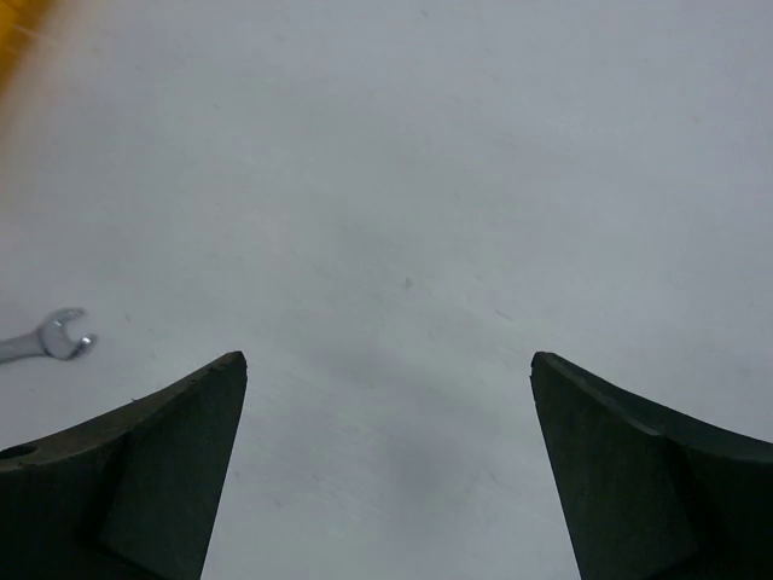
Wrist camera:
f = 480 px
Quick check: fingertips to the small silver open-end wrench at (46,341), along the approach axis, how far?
9.9 cm.
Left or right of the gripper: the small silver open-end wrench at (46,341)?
Left.
